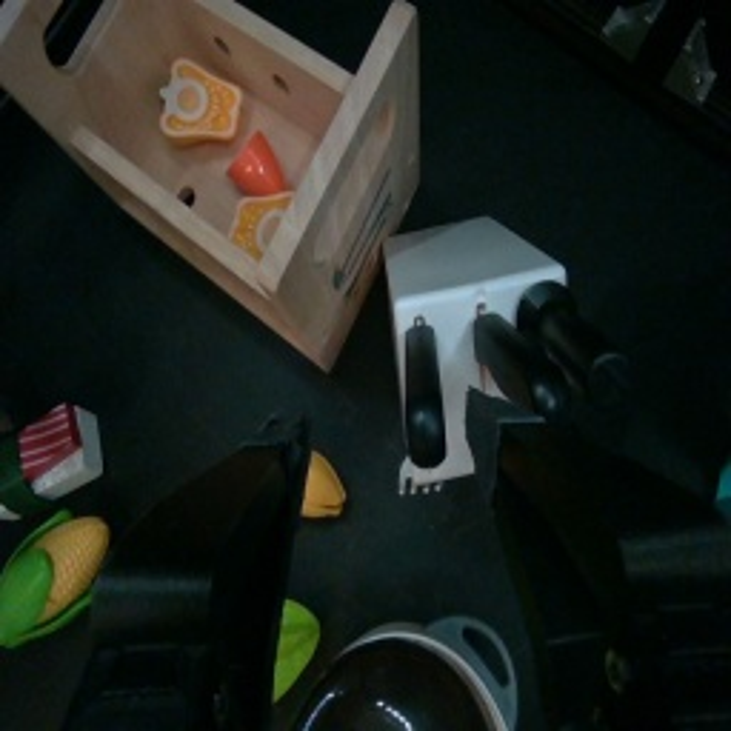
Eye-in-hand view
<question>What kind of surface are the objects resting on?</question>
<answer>A dark, black surface</answer>
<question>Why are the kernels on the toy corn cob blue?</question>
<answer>The kernels on the toy corn aren't blue; they are yellow.</answer>
<question>Determine the distance from the wooden crate at (246, 144) to the point at (64, 204). Answer in m. Tell me briefly.</question>
<answer>I get 0.18 m.</answer>
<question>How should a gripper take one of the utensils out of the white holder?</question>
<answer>Grip it firmly by its black handle and pull it straight out along its slot, keeping the holder steady.</answer>
<question>is the wooden crate at (246, 144) more distant from the lens than the point at (64, 24)</question>
<answer>No.</answer>
<question>Please report the distance between the lens and the cleaver handle at (426, 401). Answer in m. Tell me briefly.</question>
<answer>The camera is 0.15 m from the cleaver handle at (426, 401).</answer>
